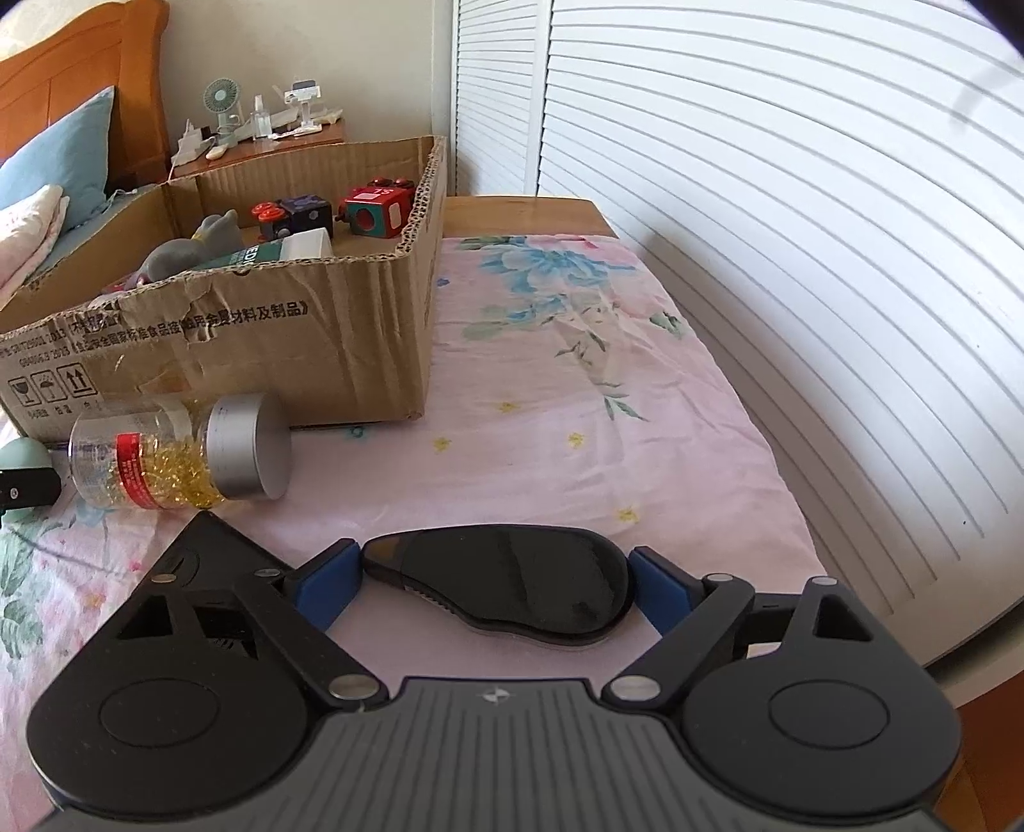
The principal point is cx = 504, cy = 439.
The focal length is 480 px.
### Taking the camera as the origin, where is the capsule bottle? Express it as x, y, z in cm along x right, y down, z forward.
(-10.9, 0.6, 14.1)

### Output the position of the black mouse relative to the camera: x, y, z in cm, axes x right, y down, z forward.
(0.5, 3.5, 11.8)

